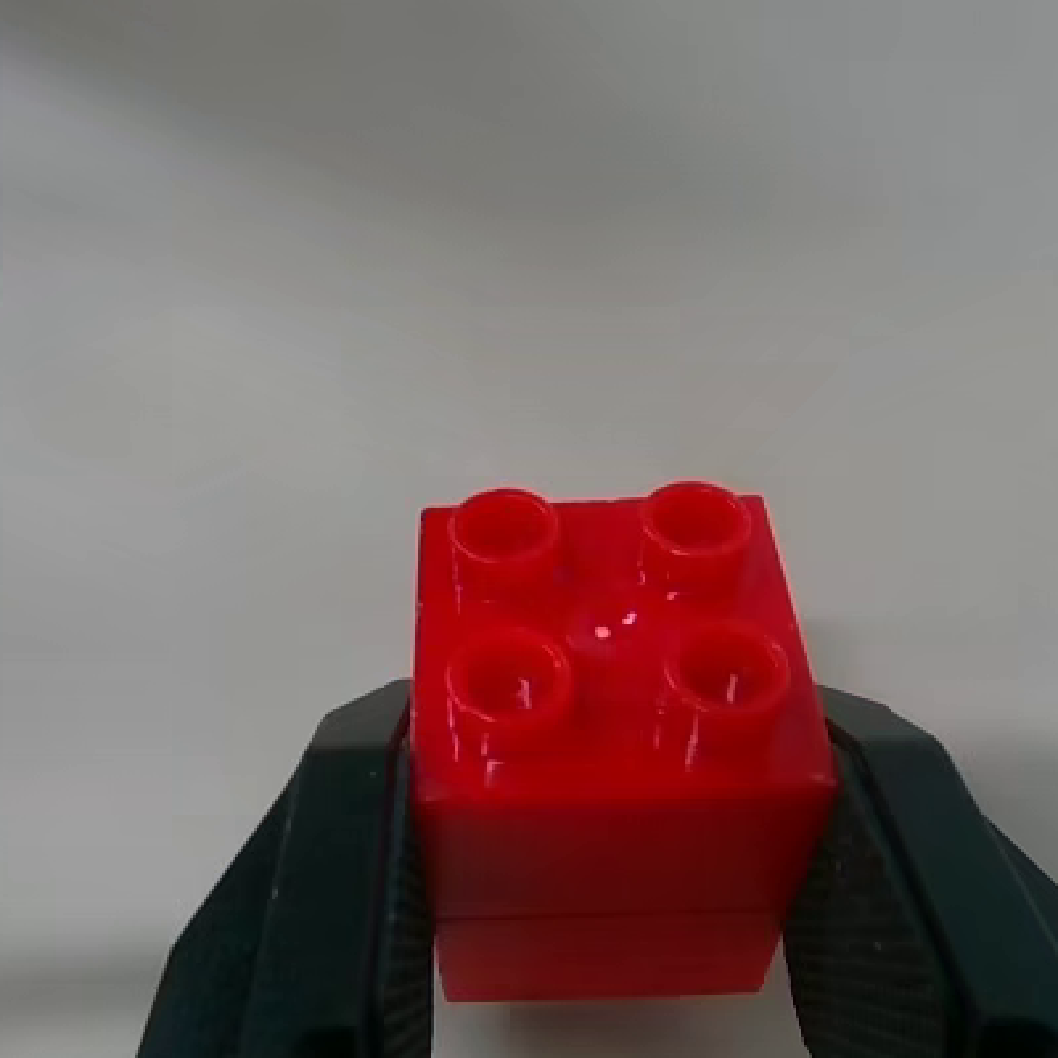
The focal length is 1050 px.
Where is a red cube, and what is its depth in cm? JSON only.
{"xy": [614, 739], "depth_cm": 7.4}
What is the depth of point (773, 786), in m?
0.072
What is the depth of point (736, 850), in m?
0.077
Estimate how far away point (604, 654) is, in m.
0.079
